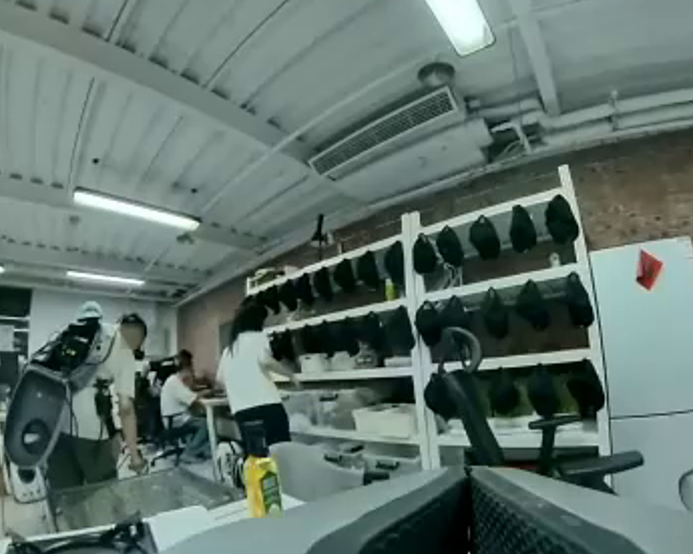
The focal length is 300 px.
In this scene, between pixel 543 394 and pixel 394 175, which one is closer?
pixel 543 394

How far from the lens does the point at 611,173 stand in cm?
160.6

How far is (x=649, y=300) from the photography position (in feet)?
3.019

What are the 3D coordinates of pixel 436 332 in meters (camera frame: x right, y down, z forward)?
(0.503, 0.314, 1.664)

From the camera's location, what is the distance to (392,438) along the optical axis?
5.766ft

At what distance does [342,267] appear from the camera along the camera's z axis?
7.483 ft

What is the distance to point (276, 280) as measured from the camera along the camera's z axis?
3001 mm

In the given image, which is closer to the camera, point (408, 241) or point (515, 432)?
point (515, 432)

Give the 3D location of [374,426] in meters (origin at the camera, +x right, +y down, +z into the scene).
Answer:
(0.139, 0.982, 1.882)

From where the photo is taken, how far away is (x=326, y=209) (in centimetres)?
380.0

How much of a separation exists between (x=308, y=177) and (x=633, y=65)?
3.021 meters

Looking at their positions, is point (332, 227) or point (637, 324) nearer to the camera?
point (637, 324)

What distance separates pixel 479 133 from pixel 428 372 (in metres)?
1.688

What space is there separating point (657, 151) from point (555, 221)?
134.1cm

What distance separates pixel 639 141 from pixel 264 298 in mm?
3485

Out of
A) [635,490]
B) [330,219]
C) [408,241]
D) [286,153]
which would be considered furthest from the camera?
[330,219]

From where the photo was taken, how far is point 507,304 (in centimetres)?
153.5

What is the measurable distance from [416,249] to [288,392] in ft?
5.423

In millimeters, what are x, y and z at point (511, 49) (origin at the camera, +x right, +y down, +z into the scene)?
(906, -1522, 1545)

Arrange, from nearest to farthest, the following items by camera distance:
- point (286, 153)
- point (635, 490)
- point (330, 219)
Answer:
point (635, 490), point (286, 153), point (330, 219)

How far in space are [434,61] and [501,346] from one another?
199.5 centimetres

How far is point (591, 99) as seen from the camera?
1699 mm

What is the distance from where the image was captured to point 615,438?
905mm
